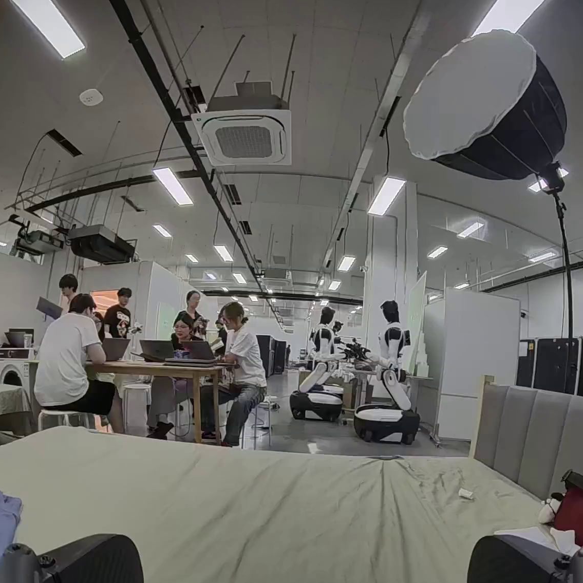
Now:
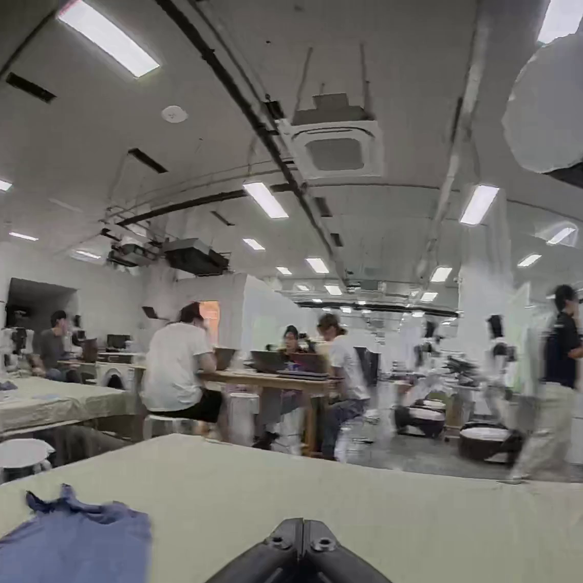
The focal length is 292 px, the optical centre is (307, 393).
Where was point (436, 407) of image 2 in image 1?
[334, 391]
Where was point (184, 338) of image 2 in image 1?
[75, 329]
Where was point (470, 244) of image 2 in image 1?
[377, 234]
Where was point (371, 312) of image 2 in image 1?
[279, 300]
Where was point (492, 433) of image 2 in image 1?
[386, 414]
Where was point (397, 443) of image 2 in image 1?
[295, 428]
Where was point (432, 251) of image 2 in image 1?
[340, 241]
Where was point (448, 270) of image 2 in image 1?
[353, 259]
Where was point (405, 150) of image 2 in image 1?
[320, 141]
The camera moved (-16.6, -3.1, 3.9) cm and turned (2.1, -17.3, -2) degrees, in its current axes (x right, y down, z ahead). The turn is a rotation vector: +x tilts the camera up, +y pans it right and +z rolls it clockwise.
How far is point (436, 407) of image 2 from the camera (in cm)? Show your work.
Same point in image 1: (334, 391)
Lens distortion: too large to triangulate
Estimated depth ≈ 403.9 cm
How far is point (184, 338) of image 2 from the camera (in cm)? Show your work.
Same point in image 1: (75, 329)
Lens distortion: too large to triangulate
Estimated depth ≈ 186.8 cm
